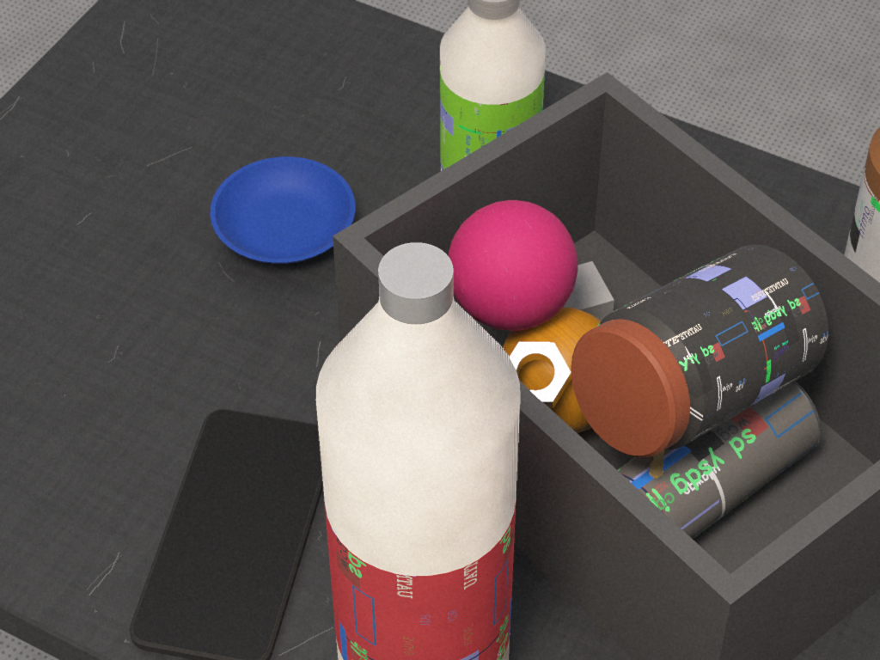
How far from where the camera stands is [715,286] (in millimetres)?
1012

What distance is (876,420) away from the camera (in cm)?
108.3

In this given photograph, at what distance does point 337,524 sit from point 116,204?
1.384 feet

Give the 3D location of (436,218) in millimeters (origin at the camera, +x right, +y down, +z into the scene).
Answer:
(-2, -62, 1095)

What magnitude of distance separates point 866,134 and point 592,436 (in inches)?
58.34

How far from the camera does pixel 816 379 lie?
3.640 ft

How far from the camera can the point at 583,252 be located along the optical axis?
1.210 m

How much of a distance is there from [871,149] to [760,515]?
21.2cm

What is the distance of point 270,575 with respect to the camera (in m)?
1.055

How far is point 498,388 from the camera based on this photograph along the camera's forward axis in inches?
32.72

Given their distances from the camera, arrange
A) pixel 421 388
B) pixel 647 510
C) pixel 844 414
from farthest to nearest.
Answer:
pixel 844 414 > pixel 647 510 > pixel 421 388

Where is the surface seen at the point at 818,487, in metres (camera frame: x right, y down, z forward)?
(0.210, 0.087, 1.097)

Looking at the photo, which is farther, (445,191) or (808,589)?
(445,191)

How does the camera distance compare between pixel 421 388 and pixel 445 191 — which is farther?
pixel 445 191

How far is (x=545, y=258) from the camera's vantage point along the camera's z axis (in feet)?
3.422

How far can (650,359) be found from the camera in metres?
0.970

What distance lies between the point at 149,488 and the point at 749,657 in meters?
0.346
